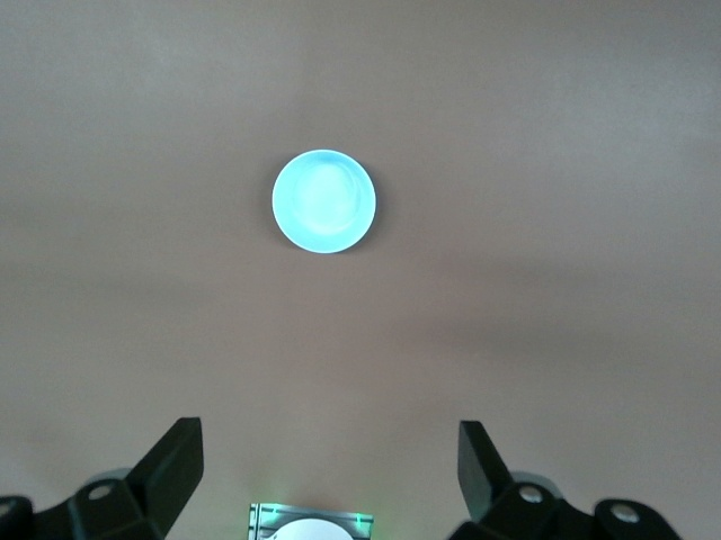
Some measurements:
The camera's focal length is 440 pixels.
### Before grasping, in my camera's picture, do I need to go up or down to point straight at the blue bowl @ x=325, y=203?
up

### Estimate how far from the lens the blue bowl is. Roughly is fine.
55 cm

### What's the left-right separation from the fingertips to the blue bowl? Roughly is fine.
3 cm left

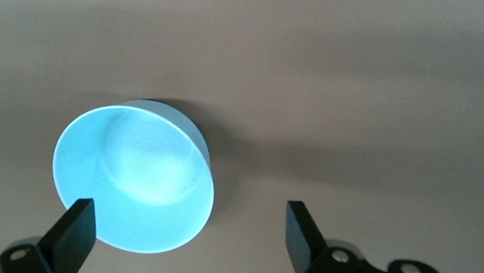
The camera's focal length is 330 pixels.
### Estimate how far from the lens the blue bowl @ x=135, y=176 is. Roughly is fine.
28 cm

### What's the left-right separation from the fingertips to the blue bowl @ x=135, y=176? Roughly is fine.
6 cm left

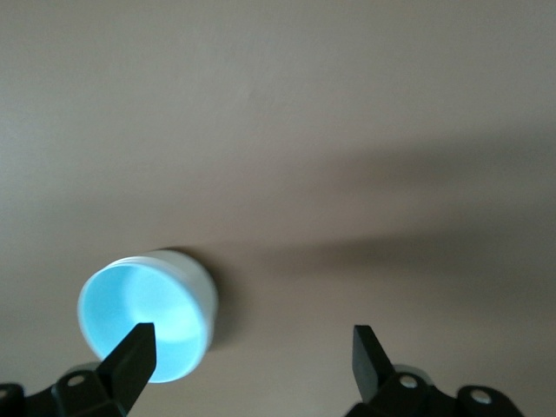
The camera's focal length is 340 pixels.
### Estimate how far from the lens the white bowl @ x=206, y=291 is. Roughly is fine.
31 cm

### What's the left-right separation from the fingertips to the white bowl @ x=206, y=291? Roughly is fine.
6 cm left

